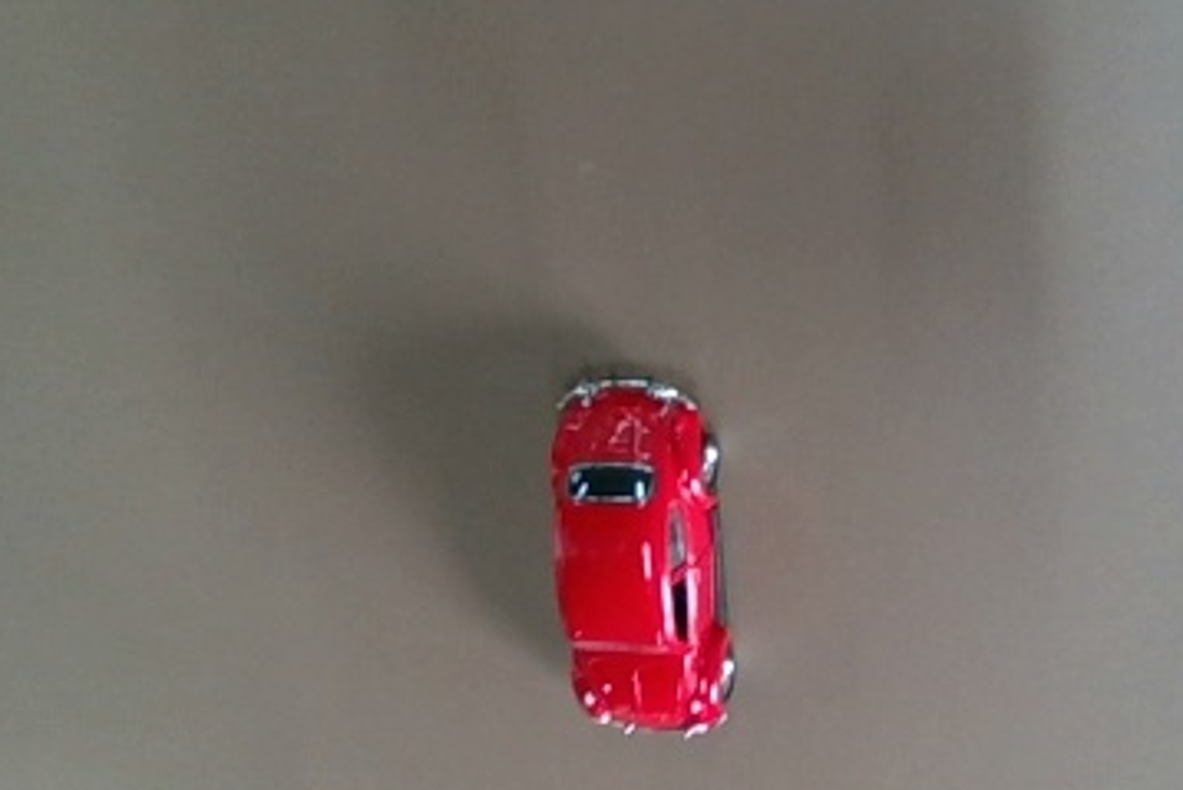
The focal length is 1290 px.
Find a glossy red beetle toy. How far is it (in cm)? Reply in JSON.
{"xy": [636, 451], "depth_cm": 35.1}
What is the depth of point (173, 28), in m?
0.37
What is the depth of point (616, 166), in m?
0.35
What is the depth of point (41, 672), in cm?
47.2
